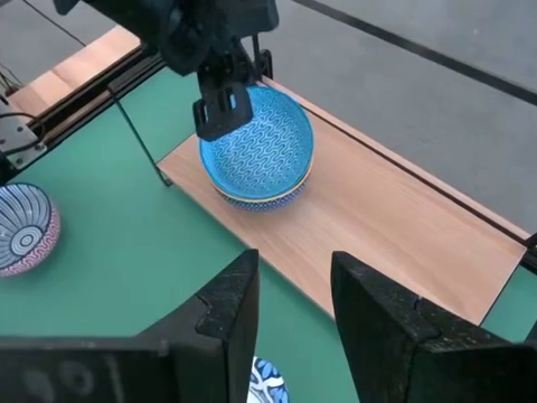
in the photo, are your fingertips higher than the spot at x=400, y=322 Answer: yes
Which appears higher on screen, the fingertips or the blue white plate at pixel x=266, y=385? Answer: the fingertips
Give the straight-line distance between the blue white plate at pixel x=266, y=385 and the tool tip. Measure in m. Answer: 0.281 m
